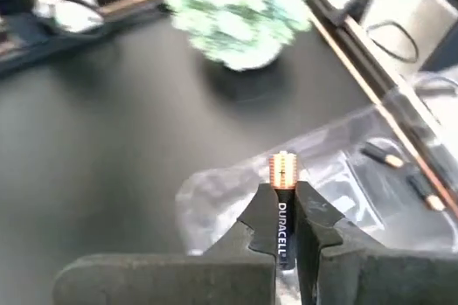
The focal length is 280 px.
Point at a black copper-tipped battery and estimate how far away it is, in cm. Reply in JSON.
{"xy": [378, 153], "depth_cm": 32.0}
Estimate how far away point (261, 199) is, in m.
0.090
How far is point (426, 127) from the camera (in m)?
0.317
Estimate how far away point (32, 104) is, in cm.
37.6
